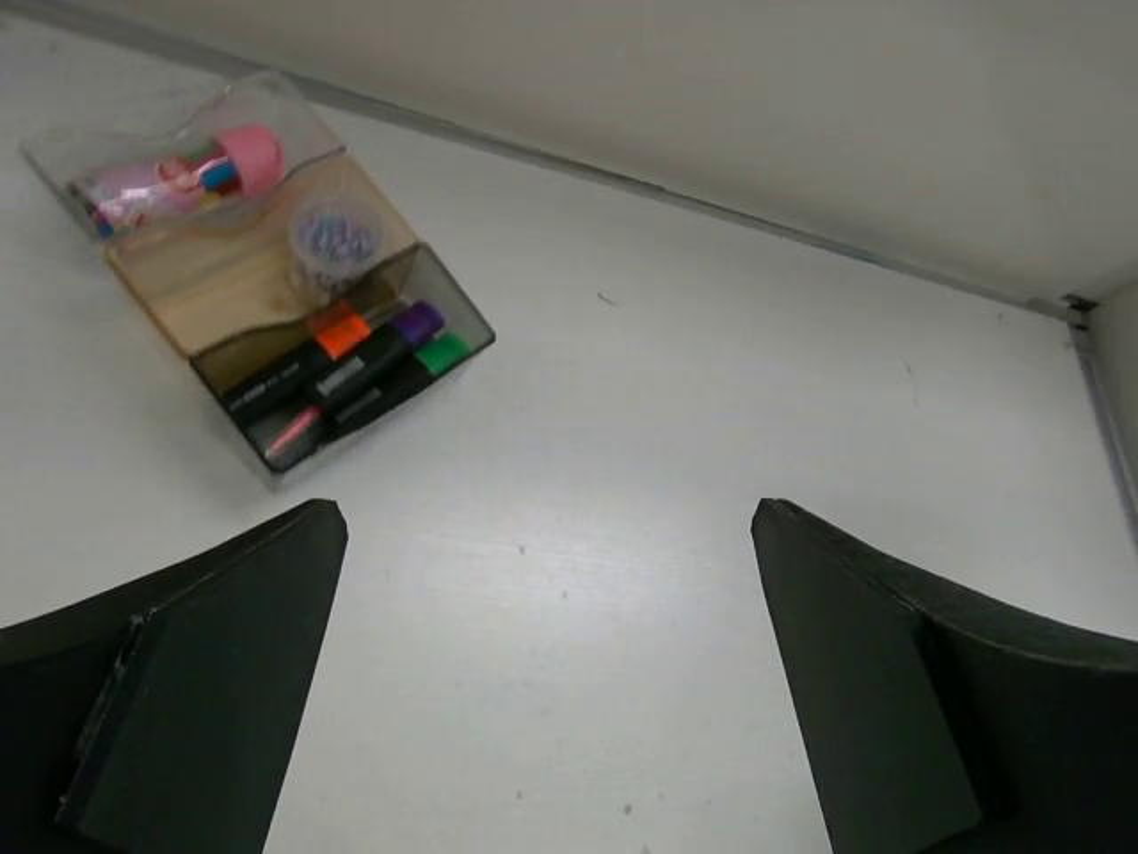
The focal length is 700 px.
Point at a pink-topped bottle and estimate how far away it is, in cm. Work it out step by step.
Pixel: (239, 161)
Edges: (88, 211), (280, 151)
Apparent size = √((280 − 88)² + (211 − 151)²) = 201 px
Actual size ≈ 12.3 cm
Depth = focal length × actual size / apparent size = 700 × 12.3 / 201 = 42.8 cm
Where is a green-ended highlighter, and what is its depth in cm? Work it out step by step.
Pixel: (317, 426)
Edges: (265, 454), (466, 346)
Apparent size = √((466 − 265)² + (454 − 346)²) = 228 px
Actual size ≈ 14.4 cm
Depth = focal length × actual size / apparent size = 700 × 14.4 / 228 = 44.2 cm
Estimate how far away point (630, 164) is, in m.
0.619
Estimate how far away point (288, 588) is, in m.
0.123
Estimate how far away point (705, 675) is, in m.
0.481
